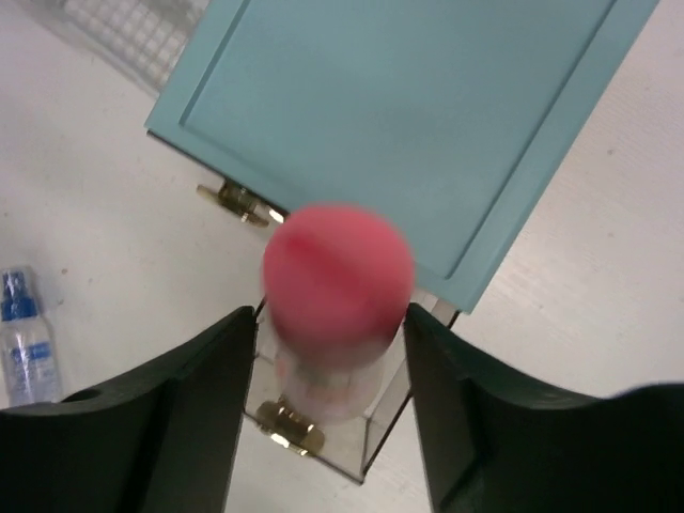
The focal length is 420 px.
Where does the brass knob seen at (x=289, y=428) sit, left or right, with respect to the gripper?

Left

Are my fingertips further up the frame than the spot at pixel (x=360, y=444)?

Yes

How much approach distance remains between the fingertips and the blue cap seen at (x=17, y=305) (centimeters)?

~10.4 centimetres

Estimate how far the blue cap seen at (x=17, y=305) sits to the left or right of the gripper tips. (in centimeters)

Left by 25.1 centimetres

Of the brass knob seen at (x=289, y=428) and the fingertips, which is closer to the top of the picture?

The fingertips

